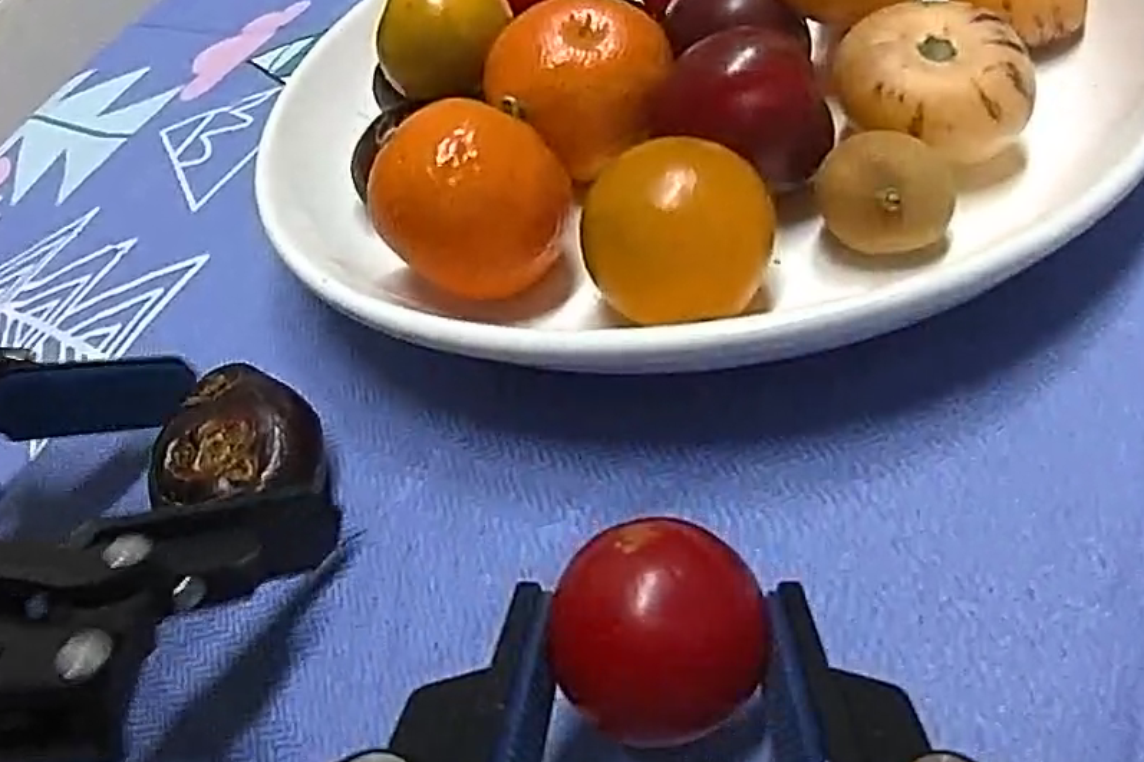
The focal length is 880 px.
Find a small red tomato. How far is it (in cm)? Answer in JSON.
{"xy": [658, 630], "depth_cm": 10.2}
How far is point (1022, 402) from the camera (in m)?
0.163
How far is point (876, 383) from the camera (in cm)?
17.3
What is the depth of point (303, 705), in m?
0.152
